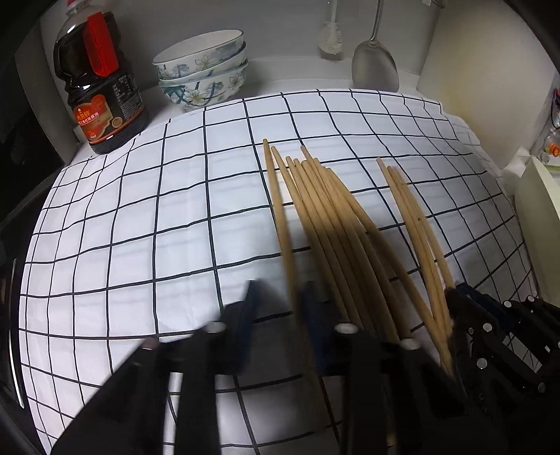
Question: Please report the distance between the lens and the point at (288, 67). (in inches) Tell me briefly.
Answer: Around 11.2 in.

Question: I'd like the distance from the camera to the point at (352, 309). (in inches) Tell me briefly.
Answer: Roughly 4.8 in.

Question: The point at (288, 67) is how far from the point at (352, 309)? (in inches) Answer in a sentence.
Answer: I get 14.5 in.

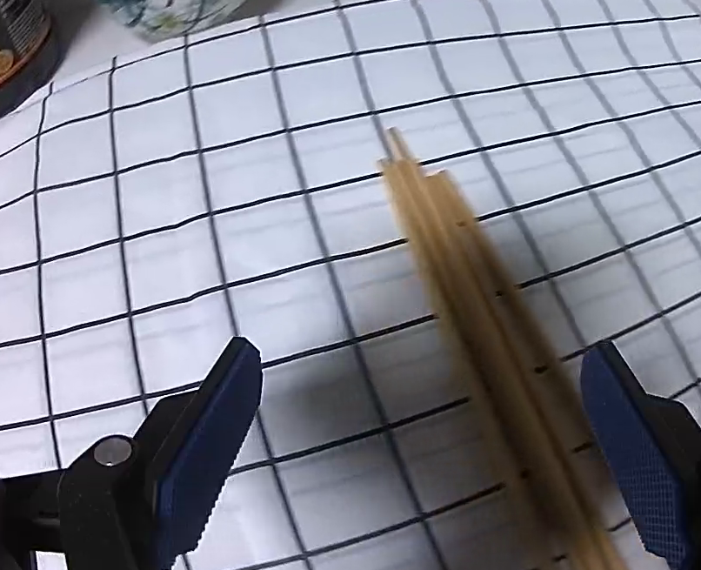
Question: Please report the distance between the lens and the point at (581, 48). (in inches) Tell me briefly.
Answer: Around 11.9 in.

Question: I'd like the distance from the camera to the point at (649, 353). (in inches) Tell me briefly.
Answer: Roughly 8.7 in.

Question: The point at (17, 174) is how far from the point at (49, 350)? (in inches) Answer in a sentence.
Answer: I get 4.1 in.

